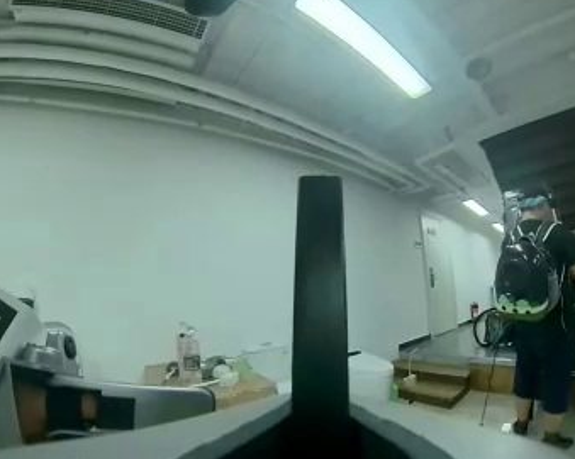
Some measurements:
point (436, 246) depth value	3.8 meters
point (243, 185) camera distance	2.2 meters
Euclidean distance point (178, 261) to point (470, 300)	5.2 meters
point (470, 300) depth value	4.3 meters
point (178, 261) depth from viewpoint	1.7 meters
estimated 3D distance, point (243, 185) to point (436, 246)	3.4 meters
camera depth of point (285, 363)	1.7 meters
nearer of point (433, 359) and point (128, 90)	point (128, 90)
